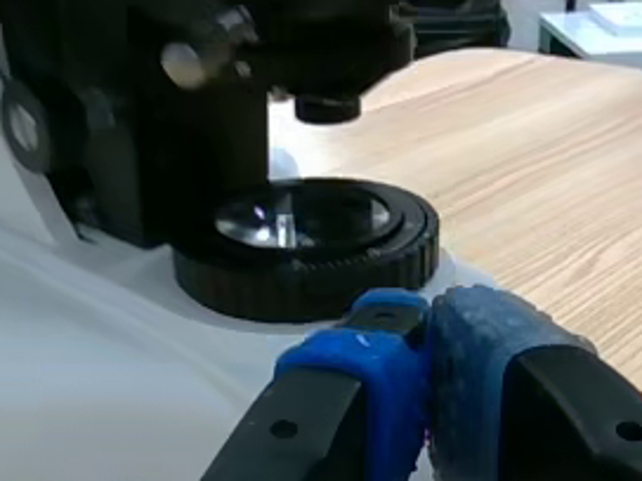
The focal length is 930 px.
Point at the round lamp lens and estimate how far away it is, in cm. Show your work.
Pixel: (310, 241)
Opposite edges: (175, 251), (437, 251)
Size in the image = 437 - 175 = 262 px
True size ≈ 6.0 cm
Distance = focal length × true size / size in the image = 930 × 6.0 / 262 = 21.3 cm
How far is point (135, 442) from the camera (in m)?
0.21
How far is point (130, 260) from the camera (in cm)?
23.5
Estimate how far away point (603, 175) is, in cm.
49.7
